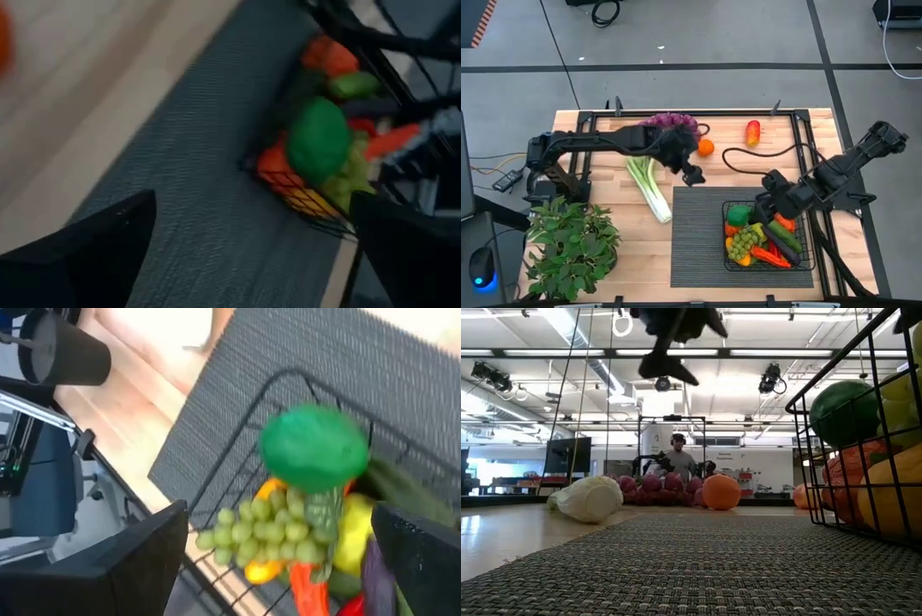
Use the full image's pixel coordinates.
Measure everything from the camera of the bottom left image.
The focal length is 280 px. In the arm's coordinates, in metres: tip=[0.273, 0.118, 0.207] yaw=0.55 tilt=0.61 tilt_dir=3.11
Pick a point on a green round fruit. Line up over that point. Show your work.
Green round fruit: pixel (313, 447)
Where the gripper would land: (344, 484)
Error right in the image ≈ -0.020 m
Error up in the image ≈ 0.026 m
Image right, in the arm's axes = (cos(yaw), sin(yaw)) = (cos(0.55), sin(0.55)) = (0.853, 0.523)
Image up, in the arm's axes = (-sin(yaw), cos(yaw)) = (-0.523, 0.853)
Move = error right × image right + error up × image up = -0.020 × (0.853, 0.523) + 0.026 × (-0.523, 0.853) = (-0.031, 0.012) m
Target = tip + move = (0.273, 0.118) + (-0.031, 0.012) = (0.242, 0.130) m
Distance to move = √((-0.031)² + 0.012²) = 0.033 m
Lined up before moving (within 0.02 m)? 0.033 ≥ 0.02, so no
